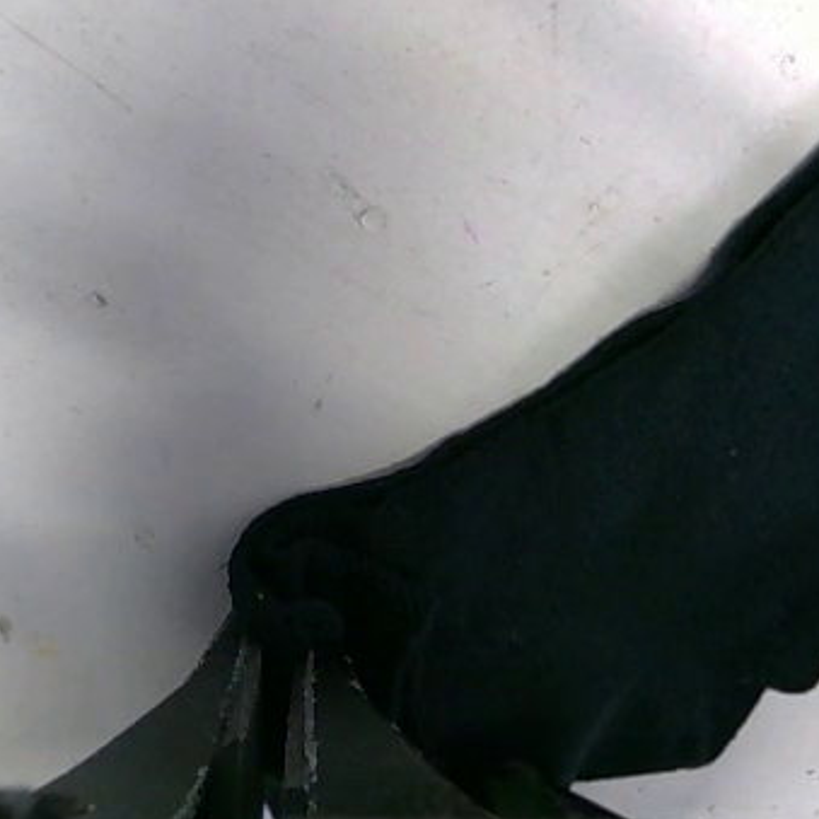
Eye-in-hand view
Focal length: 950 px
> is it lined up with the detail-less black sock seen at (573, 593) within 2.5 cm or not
no
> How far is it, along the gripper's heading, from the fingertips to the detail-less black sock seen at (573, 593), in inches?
Looks like 0.8 in.
